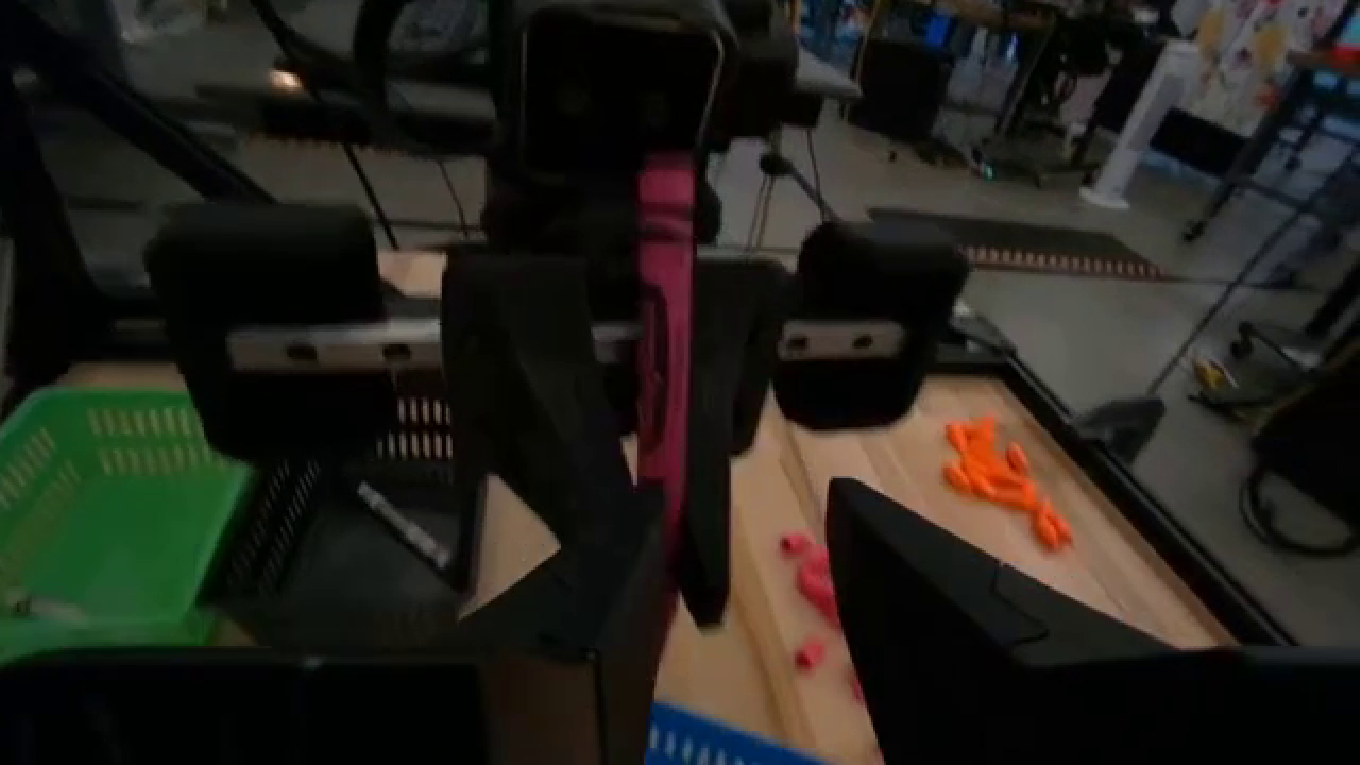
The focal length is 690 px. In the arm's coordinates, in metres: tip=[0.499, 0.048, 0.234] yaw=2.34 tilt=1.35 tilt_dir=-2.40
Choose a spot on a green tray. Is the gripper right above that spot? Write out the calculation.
Green tray: pixel (120, 489)
Spot straight below the gripper: (739, 554)
Error right in the picture: about -0.293 m
Error up in the picture: about 0.200 m
Picture right, in the arm's axes = (cos(yaw), sin(yaw)) = (cos(2.34), sin(2.34)) = (-0.696, 0.718)
Picture up, in the arm's axes = (-sin(yaw), cos(yaw)) = (-0.718, -0.696)
Move = error right * picture right + error up * picture up = -0.293 * (-0.696, 0.718) + 0.200 * (-0.718, -0.696) = (0.060, -0.350) m
New position = tip + move = (0.499, 0.048) + (0.060, -0.350) = (0.559, -0.302) m
Distance to move = sqrt(0.060^2 + (-0.350)^2) = 0.355 m
Lined up (within 0.02 m)? 0.355 >= 0.02, so no
